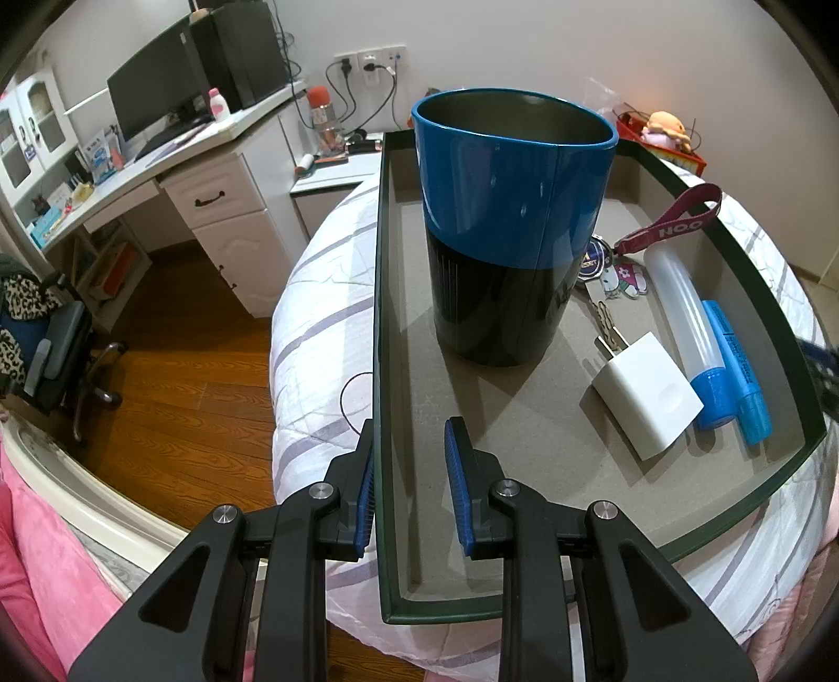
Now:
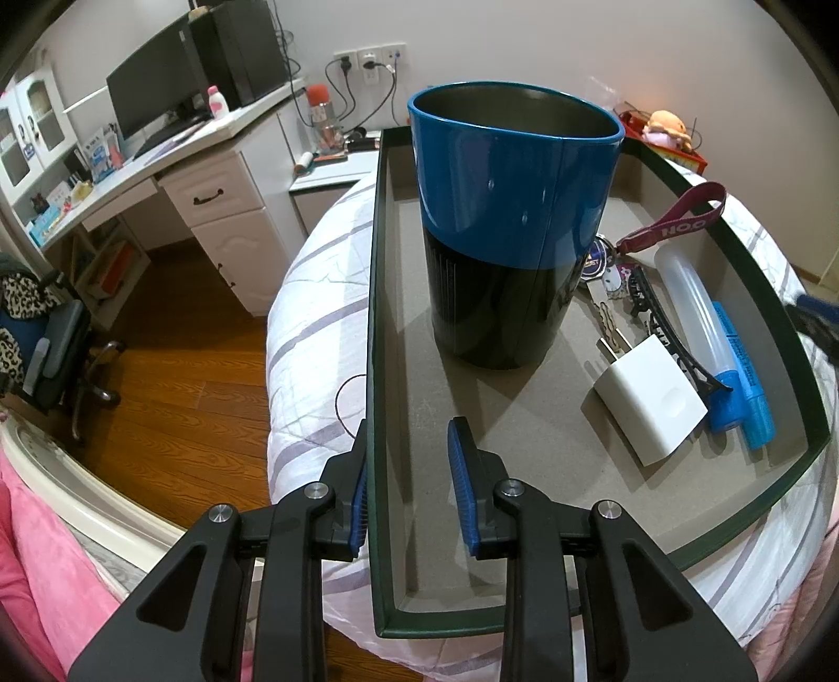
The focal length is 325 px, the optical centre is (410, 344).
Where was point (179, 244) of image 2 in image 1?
[180, 246]
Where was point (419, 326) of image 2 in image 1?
[422, 325]
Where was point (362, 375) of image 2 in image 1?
[367, 373]
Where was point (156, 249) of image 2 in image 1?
[157, 251]
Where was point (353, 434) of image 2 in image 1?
[357, 430]
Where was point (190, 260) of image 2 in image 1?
[191, 262]
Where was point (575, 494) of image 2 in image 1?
[574, 489]
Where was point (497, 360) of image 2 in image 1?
[497, 358]
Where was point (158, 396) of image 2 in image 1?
[159, 398]
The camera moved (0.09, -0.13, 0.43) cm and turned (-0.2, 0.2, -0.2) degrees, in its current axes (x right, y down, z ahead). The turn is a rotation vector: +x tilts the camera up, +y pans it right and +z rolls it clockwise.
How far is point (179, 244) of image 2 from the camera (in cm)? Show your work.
In image 1: (180, 246)
Lens distortion: too large to triangulate
Estimated depth ≈ 154.0 cm
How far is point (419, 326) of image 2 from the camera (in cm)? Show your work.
In image 1: (422, 325)
Lens distortion: small
Corrected for the turn = (422, 325) rotated by (0.2, -0.2, 0.2) degrees = (421, 324)
Shift in x = 421 − 419 = 2 px, too small to triangulate
Estimated depth ≈ 16.9 cm
